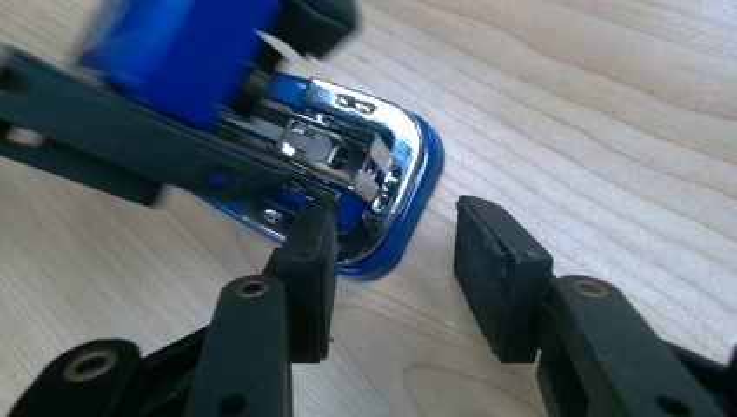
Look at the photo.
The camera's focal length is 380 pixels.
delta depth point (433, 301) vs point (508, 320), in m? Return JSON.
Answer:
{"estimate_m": 0.046}
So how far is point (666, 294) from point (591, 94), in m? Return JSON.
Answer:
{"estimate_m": 0.063}
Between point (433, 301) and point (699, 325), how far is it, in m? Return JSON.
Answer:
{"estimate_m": 0.069}
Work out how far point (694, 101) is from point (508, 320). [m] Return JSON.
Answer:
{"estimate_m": 0.098}
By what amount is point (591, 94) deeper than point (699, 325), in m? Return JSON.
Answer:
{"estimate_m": 0.022}
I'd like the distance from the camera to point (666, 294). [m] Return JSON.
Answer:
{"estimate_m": 0.101}
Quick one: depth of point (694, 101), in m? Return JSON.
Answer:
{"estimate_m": 0.112}
